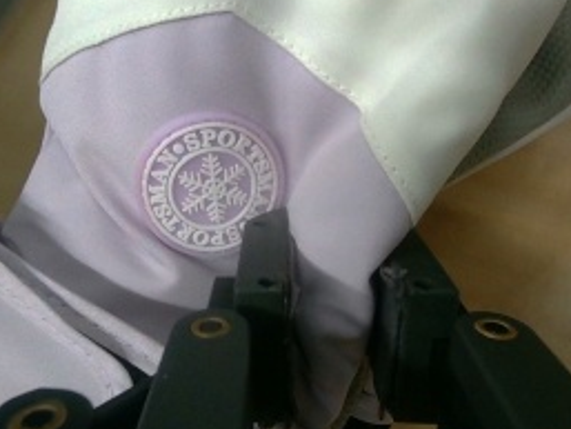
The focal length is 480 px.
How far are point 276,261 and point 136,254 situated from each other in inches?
1.20

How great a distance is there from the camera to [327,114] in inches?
3.50

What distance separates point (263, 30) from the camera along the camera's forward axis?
87 millimetres

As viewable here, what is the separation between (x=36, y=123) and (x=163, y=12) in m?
0.173

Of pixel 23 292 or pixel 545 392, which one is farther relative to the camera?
pixel 23 292

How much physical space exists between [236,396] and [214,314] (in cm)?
1.8

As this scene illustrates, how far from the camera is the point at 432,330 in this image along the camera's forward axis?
7.6 cm

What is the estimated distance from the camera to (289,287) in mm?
81

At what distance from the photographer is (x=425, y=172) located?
85 mm

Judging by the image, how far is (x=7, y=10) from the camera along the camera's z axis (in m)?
0.197

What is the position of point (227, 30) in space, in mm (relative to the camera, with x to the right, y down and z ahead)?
(-10, -32, 85)

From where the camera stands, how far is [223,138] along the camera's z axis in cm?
9.0

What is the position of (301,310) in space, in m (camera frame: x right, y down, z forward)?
(0.003, 0.018, 0.089)

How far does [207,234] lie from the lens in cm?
9.4

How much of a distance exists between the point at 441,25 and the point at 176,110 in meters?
0.048

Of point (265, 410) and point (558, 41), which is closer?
point (265, 410)
